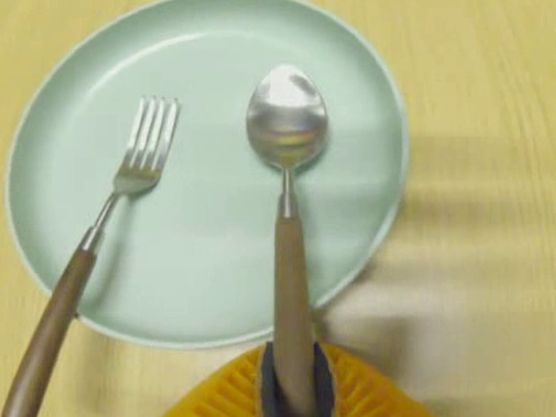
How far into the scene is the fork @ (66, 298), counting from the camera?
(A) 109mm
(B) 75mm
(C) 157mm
(C)
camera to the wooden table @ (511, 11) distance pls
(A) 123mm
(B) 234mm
(B)
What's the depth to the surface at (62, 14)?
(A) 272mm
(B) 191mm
(A)
